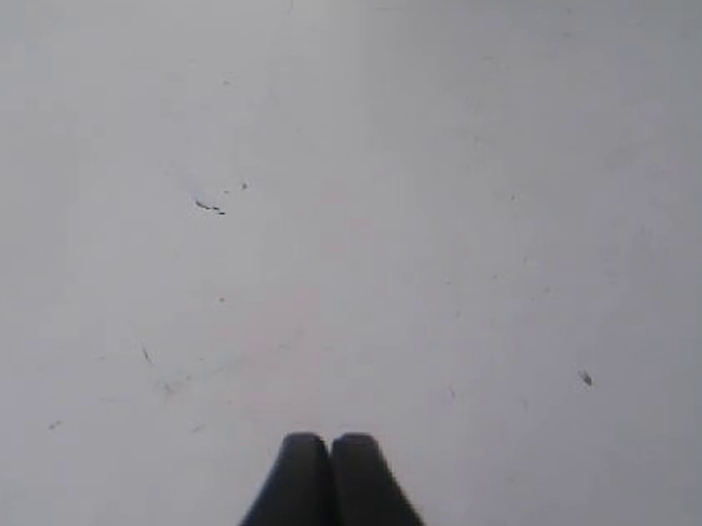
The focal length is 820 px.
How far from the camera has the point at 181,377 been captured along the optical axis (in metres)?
0.261

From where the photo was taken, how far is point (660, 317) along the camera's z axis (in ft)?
0.885

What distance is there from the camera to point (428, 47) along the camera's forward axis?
14.81 inches

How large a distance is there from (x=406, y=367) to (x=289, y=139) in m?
0.123

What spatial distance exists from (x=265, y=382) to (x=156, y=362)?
37mm

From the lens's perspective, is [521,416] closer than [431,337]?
Yes

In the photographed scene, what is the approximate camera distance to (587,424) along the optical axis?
0.800 ft

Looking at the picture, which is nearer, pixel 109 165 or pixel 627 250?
pixel 627 250

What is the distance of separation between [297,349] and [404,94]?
140 millimetres

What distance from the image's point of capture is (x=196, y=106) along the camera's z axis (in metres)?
0.358

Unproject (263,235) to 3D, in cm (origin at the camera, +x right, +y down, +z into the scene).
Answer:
(-3.2, -1.0, 30.2)

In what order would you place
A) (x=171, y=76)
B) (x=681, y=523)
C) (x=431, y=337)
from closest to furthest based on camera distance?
(x=681, y=523), (x=431, y=337), (x=171, y=76)

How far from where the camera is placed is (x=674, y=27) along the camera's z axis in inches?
14.82

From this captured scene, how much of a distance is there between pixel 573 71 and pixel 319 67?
0.110 m

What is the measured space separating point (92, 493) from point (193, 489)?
1.15 inches

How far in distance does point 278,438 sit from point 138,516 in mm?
45

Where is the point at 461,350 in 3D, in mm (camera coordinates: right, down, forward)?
(35, 28, 263)

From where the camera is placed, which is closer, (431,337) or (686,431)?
(686,431)

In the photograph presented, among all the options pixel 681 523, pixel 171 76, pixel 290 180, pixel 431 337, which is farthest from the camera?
pixel 171 76

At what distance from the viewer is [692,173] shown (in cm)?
31.4

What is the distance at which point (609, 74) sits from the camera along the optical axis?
357 mm

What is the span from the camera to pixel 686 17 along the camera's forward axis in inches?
14.99

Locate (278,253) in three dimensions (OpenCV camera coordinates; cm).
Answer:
(-2.6, -0.3, 29.6)
